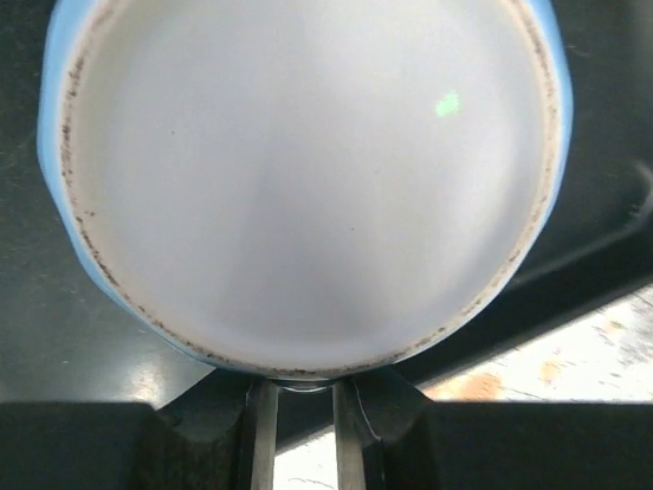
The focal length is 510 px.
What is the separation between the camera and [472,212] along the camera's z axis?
77 millimetres

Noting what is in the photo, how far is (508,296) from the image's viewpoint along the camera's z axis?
0.804 feet

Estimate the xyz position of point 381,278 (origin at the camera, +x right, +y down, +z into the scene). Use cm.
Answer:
(0.8, 0.5, 7.8)

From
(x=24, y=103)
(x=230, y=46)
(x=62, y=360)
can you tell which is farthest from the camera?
(x=62, y=360)

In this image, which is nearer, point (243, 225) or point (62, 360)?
point (243, 225)

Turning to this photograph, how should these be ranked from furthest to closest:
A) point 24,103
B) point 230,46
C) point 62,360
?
point 62,360 → point 24,103 → point 230,46

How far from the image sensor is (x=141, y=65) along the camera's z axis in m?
0.063

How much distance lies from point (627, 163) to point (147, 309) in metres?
0.229

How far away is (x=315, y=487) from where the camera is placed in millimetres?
286

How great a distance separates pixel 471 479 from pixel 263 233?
4.9cm

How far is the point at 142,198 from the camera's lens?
0.069 metres

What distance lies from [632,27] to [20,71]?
0.221 metres

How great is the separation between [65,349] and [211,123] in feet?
0.584

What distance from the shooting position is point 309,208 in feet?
0.237

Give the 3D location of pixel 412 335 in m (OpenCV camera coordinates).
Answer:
(0.014, 0.015, 0.084)

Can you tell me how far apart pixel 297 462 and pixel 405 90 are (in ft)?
0.818

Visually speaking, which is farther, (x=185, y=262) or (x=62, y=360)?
(x=62, y=360)

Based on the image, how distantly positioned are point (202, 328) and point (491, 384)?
0.239m

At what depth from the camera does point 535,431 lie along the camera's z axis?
0.106 feet

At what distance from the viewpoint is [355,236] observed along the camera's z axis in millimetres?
75

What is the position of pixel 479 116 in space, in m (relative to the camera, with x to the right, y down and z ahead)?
(0.021, -0.018, 0.071)

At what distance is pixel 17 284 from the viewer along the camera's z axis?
0.189 m
